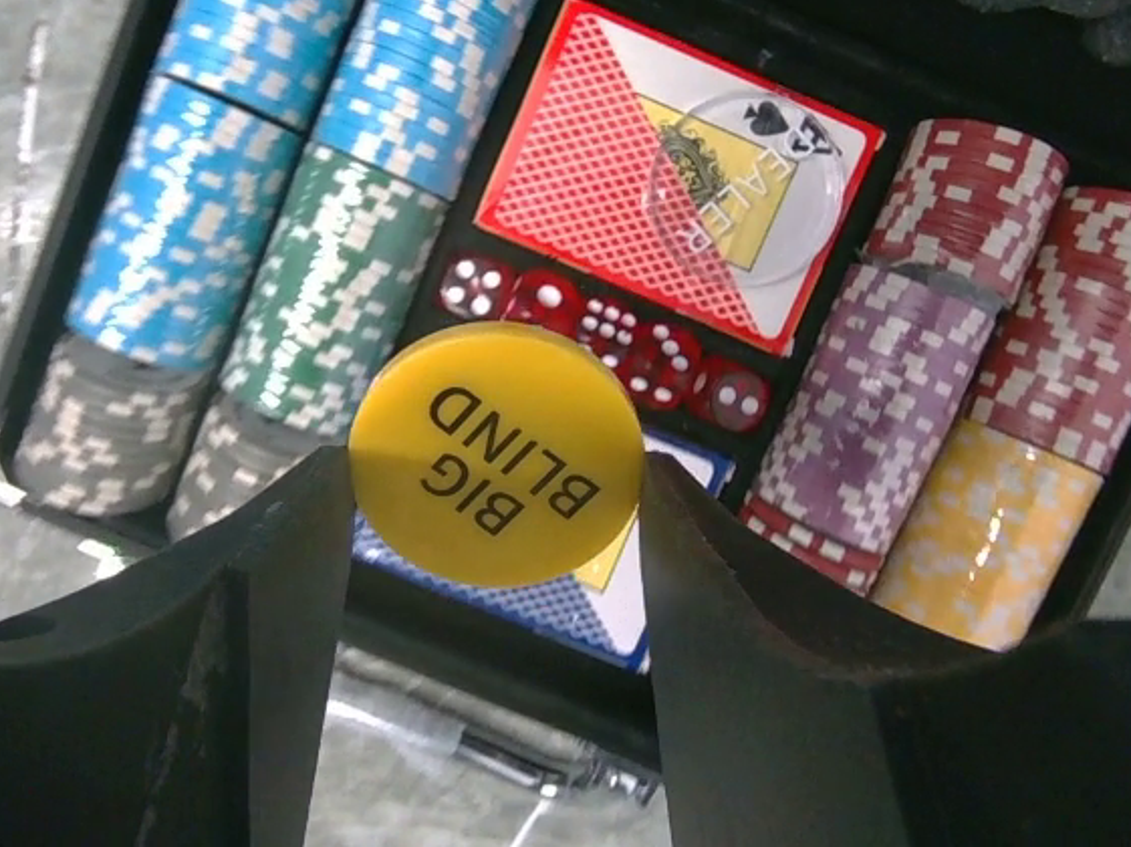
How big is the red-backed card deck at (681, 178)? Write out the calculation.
Real size ≈ 8.9 cm
Opposite edges: (523, 111), (833, 243)
Apparent size = √((833 - 523)² + (243 - 111)²) = 337 px
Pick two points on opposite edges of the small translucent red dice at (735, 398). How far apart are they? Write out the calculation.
Real size ≈ 2.1 cm
Opposite edges: (693, 380), (765, 411)
Apparent size = √((765 - 693)² + (411 - 380)²) = 78 px
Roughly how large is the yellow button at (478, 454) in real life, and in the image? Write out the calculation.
Real size ≈ 4.7 cm
Opposite edges: (351, 454), (642, 454)
Apparent size = 642 - 351 = 291 px
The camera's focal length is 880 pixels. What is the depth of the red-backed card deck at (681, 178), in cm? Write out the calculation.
Distance = focal length · real size / apparent size = 880 · 8.9 / 337 = 23.2 cm
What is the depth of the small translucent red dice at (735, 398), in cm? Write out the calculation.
Distance = focal length · real size / apparent size = 880 · 2.1 / 78 = 23.7 cm
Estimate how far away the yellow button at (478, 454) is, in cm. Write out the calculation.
Distance = focal length · real size / apparent size = 880 · 4.7 / 291 = 14.2 cm
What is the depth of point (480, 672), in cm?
23.5
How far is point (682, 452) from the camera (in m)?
0.240
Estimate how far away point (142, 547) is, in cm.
23.2
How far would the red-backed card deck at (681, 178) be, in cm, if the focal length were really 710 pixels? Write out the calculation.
Distance = focal length · real size / apparent size = 710 · 8.9 / 337 = 18.8 cm
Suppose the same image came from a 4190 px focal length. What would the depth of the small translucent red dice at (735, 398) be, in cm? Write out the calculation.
Distance = focal length · real size / apparent size = 4190 · 2.1 / 78 = 112.8 cm
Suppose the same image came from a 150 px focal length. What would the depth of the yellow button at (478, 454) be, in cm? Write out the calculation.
Distance = focal length · real size / apparent size = 150 · 4.7 / 291 = 2.4 cm
